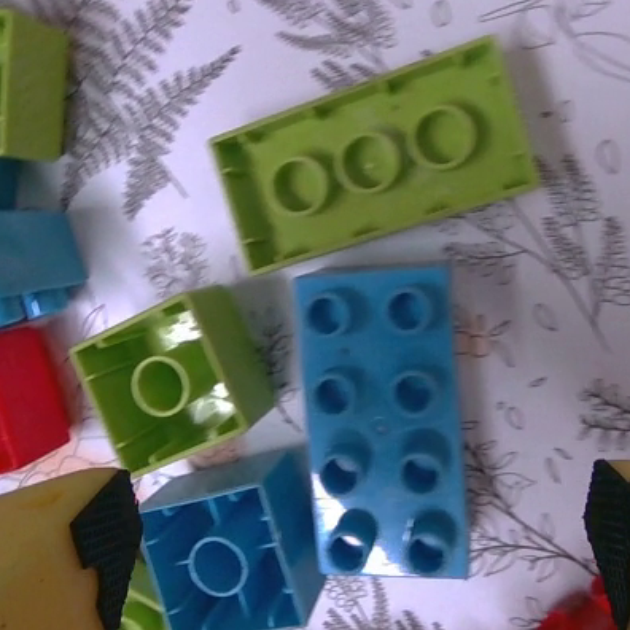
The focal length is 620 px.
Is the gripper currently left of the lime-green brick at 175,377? No.
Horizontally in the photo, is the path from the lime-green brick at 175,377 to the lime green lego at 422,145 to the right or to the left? Right.
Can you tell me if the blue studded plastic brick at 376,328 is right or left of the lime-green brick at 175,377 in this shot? Right.
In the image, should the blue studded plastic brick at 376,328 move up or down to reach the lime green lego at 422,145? Up.
